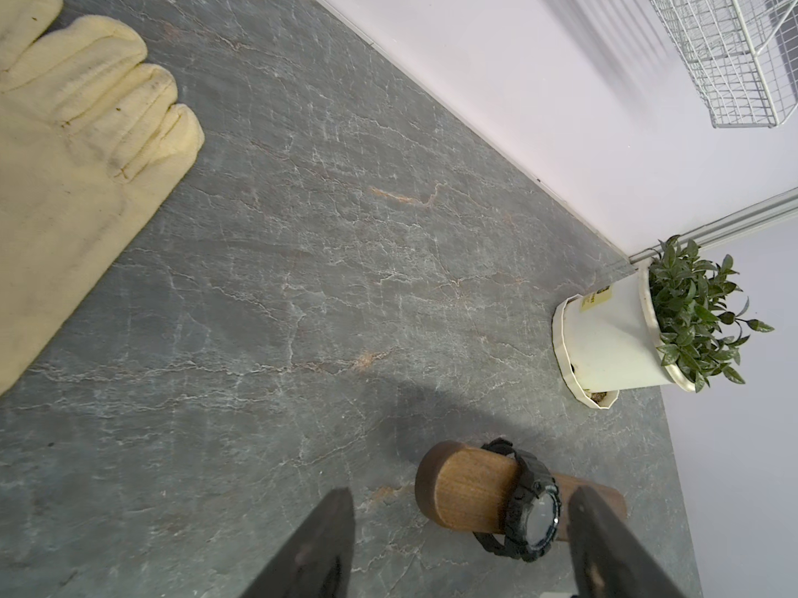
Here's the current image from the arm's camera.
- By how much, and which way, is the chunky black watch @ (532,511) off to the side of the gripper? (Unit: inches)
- Estimate: 2.1 inches to the right.
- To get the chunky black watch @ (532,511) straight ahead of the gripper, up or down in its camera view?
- Needs to go down.
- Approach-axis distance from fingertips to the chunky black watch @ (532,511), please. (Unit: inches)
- 4.2 inches or so.
